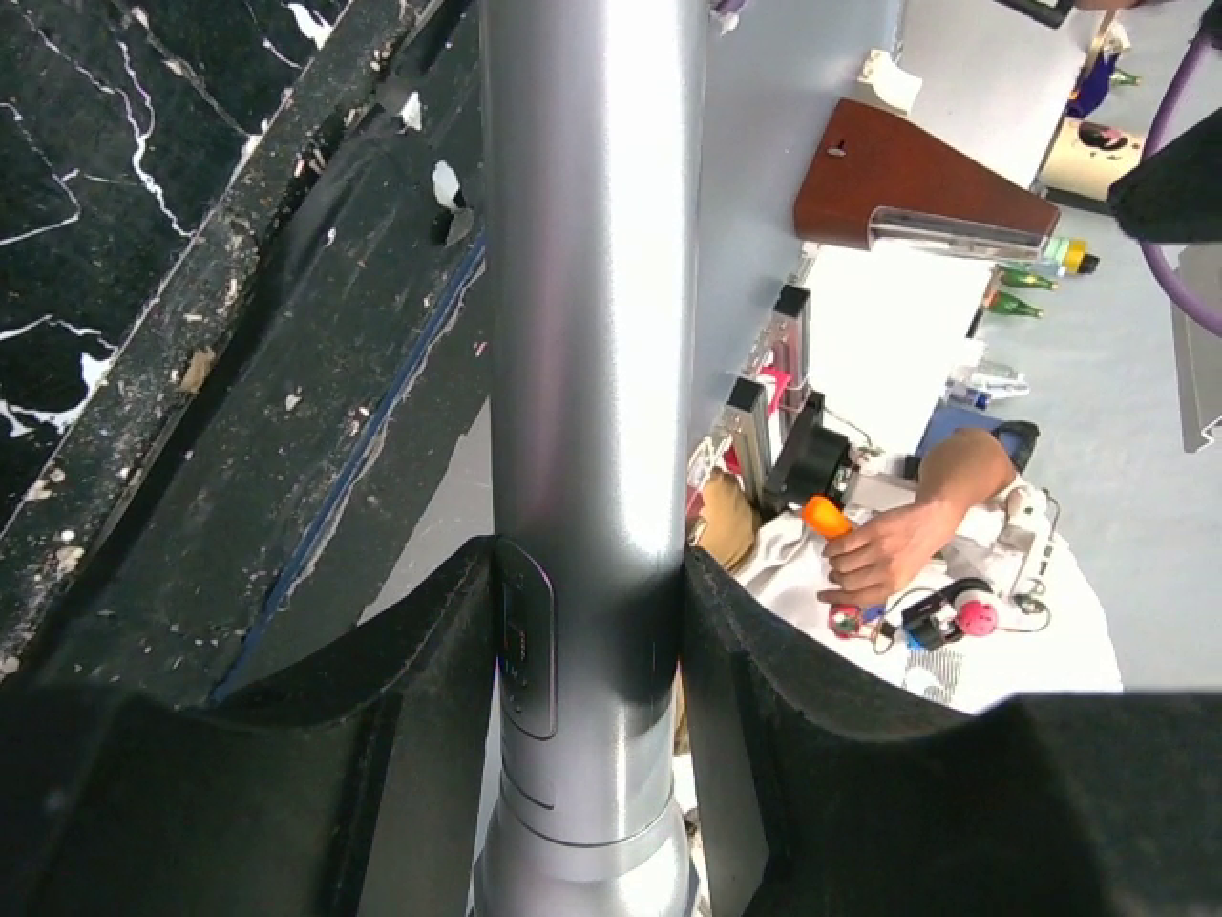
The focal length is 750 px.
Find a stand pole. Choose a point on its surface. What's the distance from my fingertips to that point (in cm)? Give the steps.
Where the fingertips would meet: pixel (587, 556), depth ≈ 14.9 cm
Stand pole: pixel (592, 81), depth ≈ 9.5 cm
Forward = object depth - fingertip depth = 9.5 - 14.9 = -5.4 cm
Right of the fingertips ≈ 0.1 cm
Down from the fingertips ≈ -6.7 cm
Total distance = √(forward² + right² + down²) = √((-5.4)² + 0.1² + (-6.7)²) = 8.6 cm
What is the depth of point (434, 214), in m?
0.257
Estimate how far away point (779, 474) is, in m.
0.958
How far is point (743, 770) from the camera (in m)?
0.081
